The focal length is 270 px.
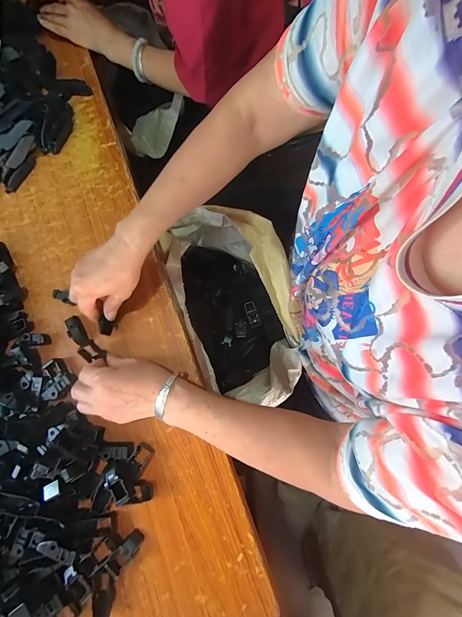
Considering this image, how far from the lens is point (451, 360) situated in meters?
0.181

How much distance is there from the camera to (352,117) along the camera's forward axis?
0.232 meters

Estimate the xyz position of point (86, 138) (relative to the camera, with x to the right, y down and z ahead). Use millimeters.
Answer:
(-258, -304, 490)

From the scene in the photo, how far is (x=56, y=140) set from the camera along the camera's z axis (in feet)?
1.581

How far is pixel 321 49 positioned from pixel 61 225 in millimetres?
436

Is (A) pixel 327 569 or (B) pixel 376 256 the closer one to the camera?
(B) pixel 376 256

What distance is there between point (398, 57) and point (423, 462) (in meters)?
0.276

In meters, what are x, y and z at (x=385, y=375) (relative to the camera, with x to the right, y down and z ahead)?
(0.130, 0.056, 0.229)

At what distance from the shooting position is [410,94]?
0.184m

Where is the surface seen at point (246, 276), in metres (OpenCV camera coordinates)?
(0.034, -0.068, 0.591)

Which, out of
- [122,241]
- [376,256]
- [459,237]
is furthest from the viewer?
[122,241]

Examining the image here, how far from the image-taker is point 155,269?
43.8cm

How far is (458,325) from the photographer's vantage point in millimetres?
180

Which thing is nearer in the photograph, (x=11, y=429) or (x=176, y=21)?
(x=11, y=429)

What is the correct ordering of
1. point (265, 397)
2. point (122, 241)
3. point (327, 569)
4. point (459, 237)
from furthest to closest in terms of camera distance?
point (327, 569), point (265, 397), point (122, 241), point (459, 237)

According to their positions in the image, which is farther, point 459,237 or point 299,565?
point 299,565

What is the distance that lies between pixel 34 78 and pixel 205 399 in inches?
25.71

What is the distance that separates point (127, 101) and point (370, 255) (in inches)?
27.83

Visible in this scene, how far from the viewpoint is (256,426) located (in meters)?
0.320

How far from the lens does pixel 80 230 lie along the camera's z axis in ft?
1.502

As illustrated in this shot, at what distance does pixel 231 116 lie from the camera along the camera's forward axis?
319 millimetres

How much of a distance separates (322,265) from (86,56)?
0.609 m

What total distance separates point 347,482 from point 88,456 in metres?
0.309
